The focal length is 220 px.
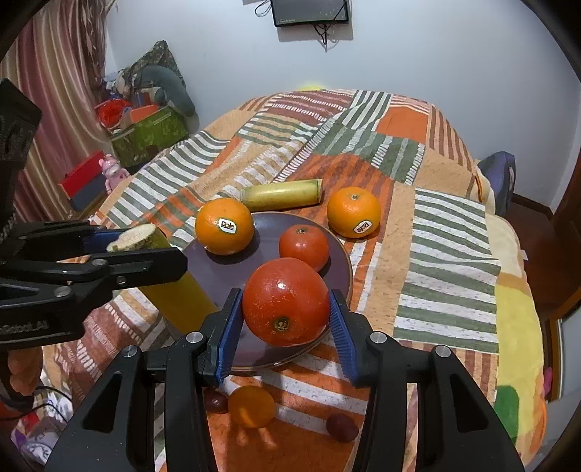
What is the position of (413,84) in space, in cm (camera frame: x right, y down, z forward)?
(70.3, -84.5, 84.3)

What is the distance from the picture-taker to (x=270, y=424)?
126 mm

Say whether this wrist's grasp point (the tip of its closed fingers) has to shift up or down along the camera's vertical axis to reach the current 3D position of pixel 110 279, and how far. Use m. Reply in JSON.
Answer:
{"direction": "up", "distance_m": 0.020}

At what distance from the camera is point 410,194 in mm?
282

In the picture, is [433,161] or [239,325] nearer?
[239,325]

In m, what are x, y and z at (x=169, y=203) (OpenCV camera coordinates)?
(-0.184, -0.059, 0.325)

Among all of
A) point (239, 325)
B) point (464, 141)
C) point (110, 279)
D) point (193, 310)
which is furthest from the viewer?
point (464, 141)

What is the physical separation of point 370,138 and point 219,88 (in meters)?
1.285

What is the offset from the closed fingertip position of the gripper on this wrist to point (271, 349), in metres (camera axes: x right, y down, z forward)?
(-0.011, 0.050, 0.034)

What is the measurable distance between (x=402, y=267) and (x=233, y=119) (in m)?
0.500

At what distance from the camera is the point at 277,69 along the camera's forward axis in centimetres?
102.7

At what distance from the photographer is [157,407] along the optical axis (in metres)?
0.129

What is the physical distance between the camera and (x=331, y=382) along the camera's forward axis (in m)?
0.148

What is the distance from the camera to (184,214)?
13.06 inches

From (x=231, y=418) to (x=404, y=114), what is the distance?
25.41 inches

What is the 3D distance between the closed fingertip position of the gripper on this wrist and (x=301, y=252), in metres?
0.072

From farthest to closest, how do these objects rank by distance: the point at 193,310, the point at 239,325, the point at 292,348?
the point at 292,348 > the point at 193,310 > the point at 239,325

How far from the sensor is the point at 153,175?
14.93 inches

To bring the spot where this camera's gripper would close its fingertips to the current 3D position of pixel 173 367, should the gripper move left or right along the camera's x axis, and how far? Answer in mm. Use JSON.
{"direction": "left", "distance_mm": 37}

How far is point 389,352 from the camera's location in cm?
6.6

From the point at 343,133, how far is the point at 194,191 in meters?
0.315

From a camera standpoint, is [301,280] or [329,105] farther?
[329,105]

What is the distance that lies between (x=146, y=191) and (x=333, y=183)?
0.341 meters

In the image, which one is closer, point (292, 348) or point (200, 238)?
point (292, 348)

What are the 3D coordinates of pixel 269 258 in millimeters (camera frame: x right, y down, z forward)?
(-16, 20, 245)

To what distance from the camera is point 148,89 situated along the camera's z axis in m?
1.072

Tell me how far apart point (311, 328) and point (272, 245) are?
0.164m
